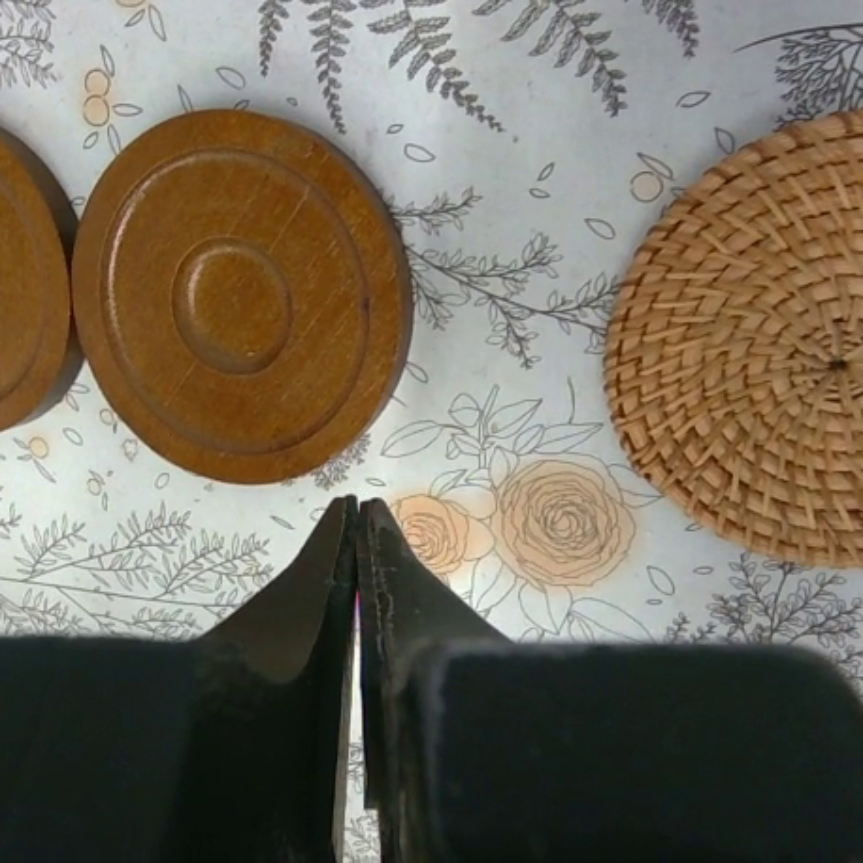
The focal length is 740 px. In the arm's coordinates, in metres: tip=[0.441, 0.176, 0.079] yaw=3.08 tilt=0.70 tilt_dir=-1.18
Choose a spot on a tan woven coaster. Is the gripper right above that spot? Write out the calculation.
Tan woven coaster: pixel (784, 330)
Spot straight below the gripper: (446, 426)
Error right in the picture ~ 0.082 m
Error up in the picture ~ 0.032 m
Picture right, in the arm's axes = (cos(yaw), sin(yaw)) = (cos(3.08), sin(3.08)) = (-0.998, 0.062)
Picture up, in the arm's axes = (-sin(yaw), cos(yaw)) = (-0.062, -0.998)
Move = error right * picture right + error up * picture up = 0.082 * (-0.998, 0.062) + 0.032 * (-0.062, -0.998) = (-0.084, -0.027) m
Target = tip + move = (0.441, 0.176) + (-0.084, -0.027) = (0.357, 0.149) m
Length of the move = sqrt((-0.084)**2 + (-0.027)**2) = 0.088 m
Lined up (within 0.02 m)? 0.088 >= 0.02, so no
